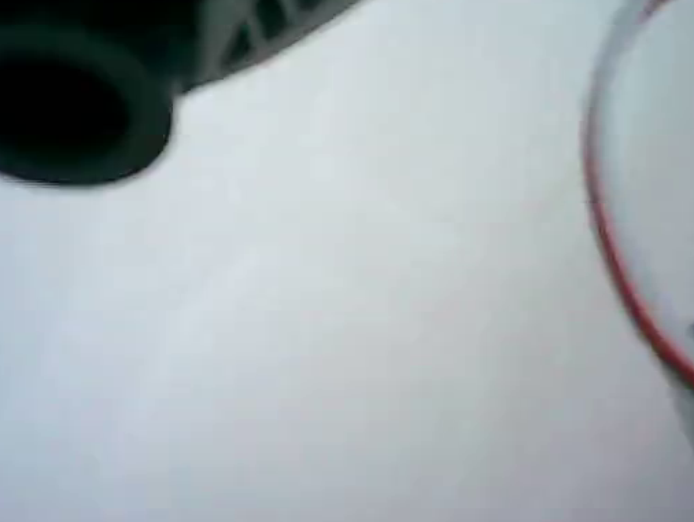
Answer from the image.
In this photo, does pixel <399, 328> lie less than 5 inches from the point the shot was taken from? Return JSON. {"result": false}
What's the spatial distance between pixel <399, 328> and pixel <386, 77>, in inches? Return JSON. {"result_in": 4.0}
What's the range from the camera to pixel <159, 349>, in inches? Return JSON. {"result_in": 9.9}
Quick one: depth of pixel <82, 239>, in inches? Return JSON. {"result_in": 9.6}
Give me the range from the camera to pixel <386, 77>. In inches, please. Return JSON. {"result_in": 9.8}
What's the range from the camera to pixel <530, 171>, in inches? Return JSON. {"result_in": 10.1}
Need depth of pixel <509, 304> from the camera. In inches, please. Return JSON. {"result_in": 10.3}
